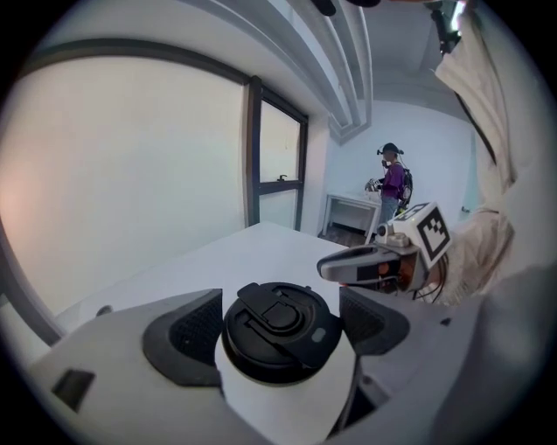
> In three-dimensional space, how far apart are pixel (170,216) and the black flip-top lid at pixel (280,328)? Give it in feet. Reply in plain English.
About 3.0ft.
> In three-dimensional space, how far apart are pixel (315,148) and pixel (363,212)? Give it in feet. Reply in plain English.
About 4.9ft.
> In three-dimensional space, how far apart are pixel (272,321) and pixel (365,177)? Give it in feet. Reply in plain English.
About 8.9ft.
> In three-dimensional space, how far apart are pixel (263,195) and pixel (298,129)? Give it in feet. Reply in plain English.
About 3.6ft.
